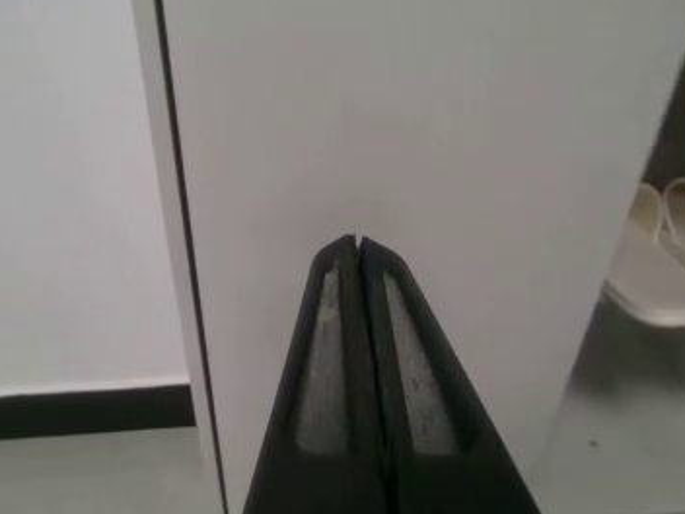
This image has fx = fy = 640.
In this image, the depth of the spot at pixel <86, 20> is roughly 50.4 cm.
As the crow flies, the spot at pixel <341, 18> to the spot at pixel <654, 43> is 14.3 cm.
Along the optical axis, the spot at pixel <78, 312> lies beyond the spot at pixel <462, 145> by 34.3 cm.
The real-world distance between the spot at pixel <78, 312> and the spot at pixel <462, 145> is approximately 49.0 cm.
